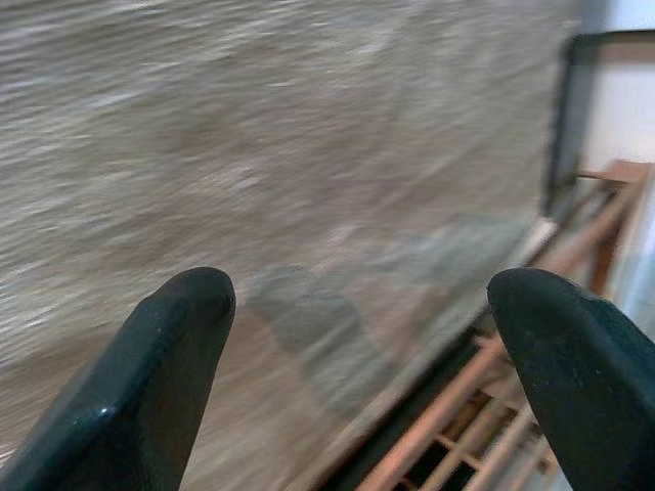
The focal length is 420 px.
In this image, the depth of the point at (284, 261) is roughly 14.7 cm.
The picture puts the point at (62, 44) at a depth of 8.4 cm.
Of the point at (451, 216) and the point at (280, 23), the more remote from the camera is the point at (451, 216).
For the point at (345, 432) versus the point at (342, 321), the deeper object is the point at (345, 432).
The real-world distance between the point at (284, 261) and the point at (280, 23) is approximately 7.4 cm.
